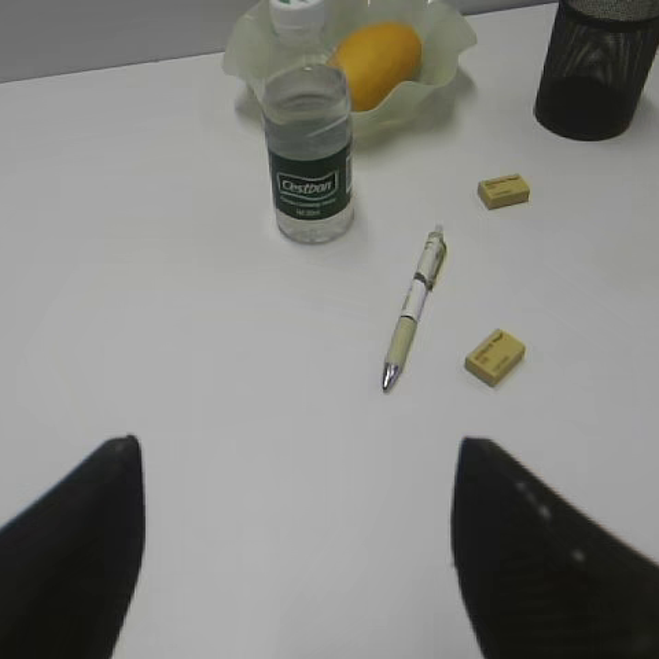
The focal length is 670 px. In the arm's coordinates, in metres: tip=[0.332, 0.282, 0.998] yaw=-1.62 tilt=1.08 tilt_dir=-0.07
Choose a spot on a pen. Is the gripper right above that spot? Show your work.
Pen: at (434, 250)
Going straight down, the gripper lands: below the image
Offset right in the image ~ 0.107 m
Offset up in the image ~ 0.282 m
Image right, in the arm's axes = (cos(yaw), sin(yaw)) = (cos(-1.62), sin(-1.62)) = (-0.049, -0.999)
Image up, in the arm's axes = (-sin(yaw), cos(yaw)) = (0.999, -0.049)
Move = offset right * image right + offset up * image up = 0.107 * (-0.049, -0.999) + 0.282 * (0.999, -0.049) = (0.276, -0.121) m
New position = tip + move = (0.332, 0.282) + (0.276, -0.121) = (0.608, 0.161) m
Length of the move = sqrt(0.276**2 + (-0.121)**2) = 0.301 m
Lined up (within 0.02 m)? 0.301 >= 0.02, so no
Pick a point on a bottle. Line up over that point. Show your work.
Bottle: at (305, 96)
Going straight down, the gripper lands: below the image
Offset right in the image ~ 0.013 m
Offset up in the image ~ 0.310 m
Image right, in the arm's axes = (cos(yaw), sin(yaw)) = (cos(-1.62), sin(-1.62)) = (-0.049, -0.999)
Image up, in the arm's axes = (-sin(yaw), cos(yaw)) = (0.999, -0.049)
Move = offset right * image right + offset up * image up = 0.013 * (-0.049, -0.999) + 0.310 * (0.999, -0.049) = (0.309, -0.028) m
New position = tip + move = (0.332, 0.282) + (0.309, -0.028) = (0.641, 0.254) m
Length of the move = sqrt(0.309**2 + (-0.028)**2) = 0.310 m
Lined up already (within 0.02 m)? 0.310 >= 0.02, so no
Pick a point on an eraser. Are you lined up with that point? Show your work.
Eraser: at (494, 357)
Going straight down, the gripper lands: below the image
Offset right in the image ~ 0.126 m
Offset up in the image ~ 0.182 m
Image right, in the arm's axes = (cos(yaw), sin(yaw)) = (cos(-1.62), sin(-1.62)) = (-0.049, -0.999)
Image up, in the arm's axes = (-sin(yaw), cos(yaw)) = (0.999, -0.049)
Move = offset right * image right + offset up * image up = 0.126 * (-0.049, -0.999) + 0.182 * (0.999, -0.049) = (0.176, -0.135) m
New position = tip + move = (0.332, 0.282) + (0.176, -0.135) = (0.508, 0.147) m
Length of the move = sqrt(0.176**2 + (-0.135)**2) = 0.222 m
Lined up (within 0.02 m)? 0.222 >= 0.02, so no
